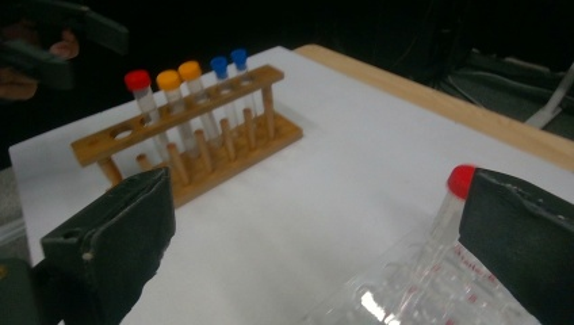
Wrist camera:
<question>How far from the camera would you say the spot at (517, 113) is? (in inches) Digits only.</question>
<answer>57.2</answer>
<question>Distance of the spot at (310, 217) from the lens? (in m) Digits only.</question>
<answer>0.305</answer>
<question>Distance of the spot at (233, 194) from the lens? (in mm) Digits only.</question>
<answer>334</answer>
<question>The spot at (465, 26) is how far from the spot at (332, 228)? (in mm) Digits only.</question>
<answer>1639</answer>
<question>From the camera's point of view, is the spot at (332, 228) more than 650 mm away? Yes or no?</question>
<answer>No</answer>
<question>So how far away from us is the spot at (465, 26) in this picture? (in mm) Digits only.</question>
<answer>1473</answer>
